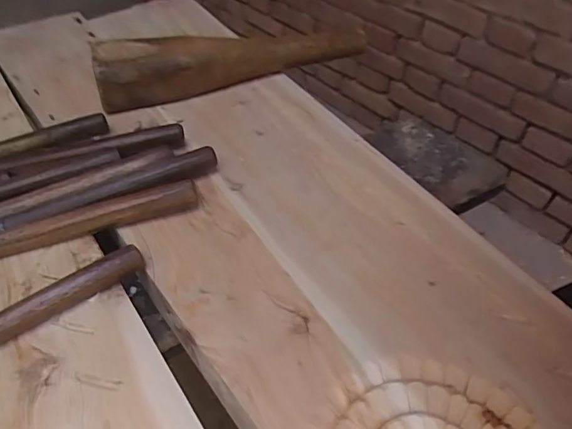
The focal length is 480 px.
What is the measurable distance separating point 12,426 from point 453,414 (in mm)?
235

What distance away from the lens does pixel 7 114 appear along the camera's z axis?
0.462 m

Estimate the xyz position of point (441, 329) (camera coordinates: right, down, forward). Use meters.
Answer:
(0.093, 0.069, 0.290)

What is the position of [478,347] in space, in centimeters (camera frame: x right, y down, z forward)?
(11.3, 7.8, 28.2)

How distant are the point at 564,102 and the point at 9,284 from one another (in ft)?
3.681

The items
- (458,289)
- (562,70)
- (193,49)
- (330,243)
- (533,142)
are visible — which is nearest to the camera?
(458,289)

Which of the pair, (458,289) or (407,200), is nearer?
(458,289)

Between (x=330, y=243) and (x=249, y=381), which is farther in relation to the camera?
(x=330, y=243)

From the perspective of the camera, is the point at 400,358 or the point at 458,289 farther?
the point at 458,289

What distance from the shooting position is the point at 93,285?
30.5 cm

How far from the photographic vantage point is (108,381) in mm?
274

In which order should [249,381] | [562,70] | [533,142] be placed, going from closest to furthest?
[249,381] < [562,70] < [533,142]

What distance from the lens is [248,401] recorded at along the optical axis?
0.261m

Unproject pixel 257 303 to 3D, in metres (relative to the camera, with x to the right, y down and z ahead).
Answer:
(-0.018, 0.056, 0.305)

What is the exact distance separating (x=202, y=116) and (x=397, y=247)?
0.227 metres

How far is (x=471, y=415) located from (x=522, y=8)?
3.397 ft

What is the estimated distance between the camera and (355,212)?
364 millimetres

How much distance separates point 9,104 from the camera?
474 mm

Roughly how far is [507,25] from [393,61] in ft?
1.425

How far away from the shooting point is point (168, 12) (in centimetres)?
63.7

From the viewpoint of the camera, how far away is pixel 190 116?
1.494 ft

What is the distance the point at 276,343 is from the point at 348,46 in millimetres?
351

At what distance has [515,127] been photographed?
1.157m
